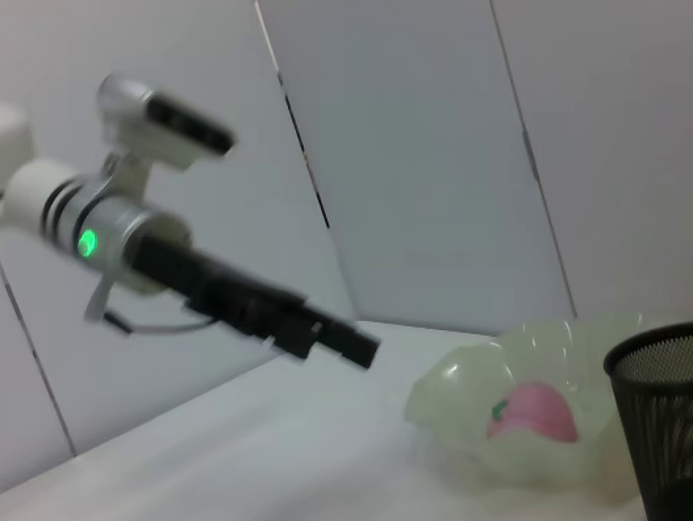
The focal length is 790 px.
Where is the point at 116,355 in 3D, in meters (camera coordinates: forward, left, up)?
(0.966, 0.279, -0.116)

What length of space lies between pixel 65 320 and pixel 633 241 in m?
0.634

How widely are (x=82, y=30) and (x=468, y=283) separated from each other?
528 millimetres

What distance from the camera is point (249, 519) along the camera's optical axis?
63.3cm

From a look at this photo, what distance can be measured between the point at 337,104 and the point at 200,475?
45.7 cm

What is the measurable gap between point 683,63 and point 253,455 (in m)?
0.495

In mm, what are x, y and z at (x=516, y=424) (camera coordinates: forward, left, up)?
(543, -114, -110)

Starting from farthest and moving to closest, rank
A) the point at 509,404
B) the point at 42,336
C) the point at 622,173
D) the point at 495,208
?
the point at 42,336 → the point at 495,208 → the point at 622,173 → the point at 509,404

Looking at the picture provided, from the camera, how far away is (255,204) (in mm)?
1036

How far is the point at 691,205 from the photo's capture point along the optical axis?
24.00 inches

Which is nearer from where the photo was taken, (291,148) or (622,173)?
(622,173)

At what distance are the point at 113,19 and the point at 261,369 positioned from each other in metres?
0.462

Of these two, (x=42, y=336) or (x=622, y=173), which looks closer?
(x=622, y=173)

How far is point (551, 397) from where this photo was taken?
56.1 centimetres

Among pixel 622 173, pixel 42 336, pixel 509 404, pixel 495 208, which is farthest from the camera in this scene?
pixel 42 336

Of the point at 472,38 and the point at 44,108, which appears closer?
the point at 472,38

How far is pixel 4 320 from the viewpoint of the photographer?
903 millimetres

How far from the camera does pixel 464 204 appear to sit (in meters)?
0.824

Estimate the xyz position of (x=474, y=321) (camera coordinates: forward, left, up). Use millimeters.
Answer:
(886, -141, -68)

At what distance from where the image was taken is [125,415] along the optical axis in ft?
3.202

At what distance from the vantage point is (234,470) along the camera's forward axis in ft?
2.405

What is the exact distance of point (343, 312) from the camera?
1101 mm

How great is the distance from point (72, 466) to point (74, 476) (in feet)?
0.119
